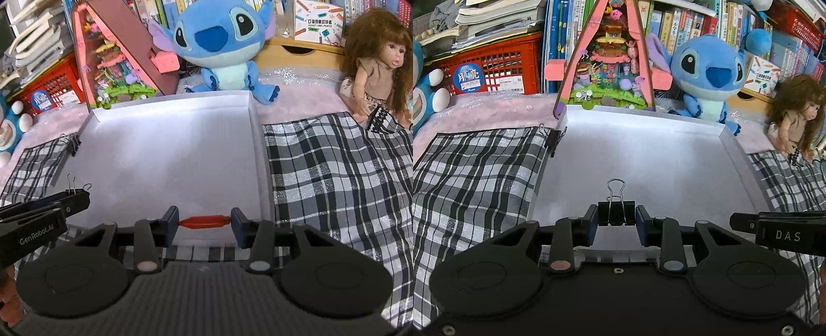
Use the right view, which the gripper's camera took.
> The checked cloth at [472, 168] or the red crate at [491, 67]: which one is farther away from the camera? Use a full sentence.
Between the checked cloth at [472, 168] and the red crate at [491, 67], the more distant from the lens is the red crate.
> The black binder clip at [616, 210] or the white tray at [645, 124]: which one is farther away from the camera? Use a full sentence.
Between the black binder clip at [616, 210] and the white tray at [645, 124], the more distant from the lens is the white tray.
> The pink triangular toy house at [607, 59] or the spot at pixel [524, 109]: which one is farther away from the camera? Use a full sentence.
Between the pink triangular toy house at [607, 59] and the spot at pixel [524, 109], the more distant from the lens is the spot at pixel [524, 109].
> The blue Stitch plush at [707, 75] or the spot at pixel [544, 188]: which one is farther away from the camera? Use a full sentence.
Between the blue Stitch plush at [707, 75] and the spot at pixel [544, 188], the more distant from the lens is the blue Stitch plush at [707, 75].
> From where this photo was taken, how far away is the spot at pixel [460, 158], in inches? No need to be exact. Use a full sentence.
Seen from the camera, the spot at pixel [460, 158] lies at a depth of 9 in.
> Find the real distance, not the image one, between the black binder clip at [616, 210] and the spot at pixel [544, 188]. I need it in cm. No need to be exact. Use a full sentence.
The straight-line distance between the black binder clip at [616, 210] and the spot at pixel [544, 188] is 11 cm.
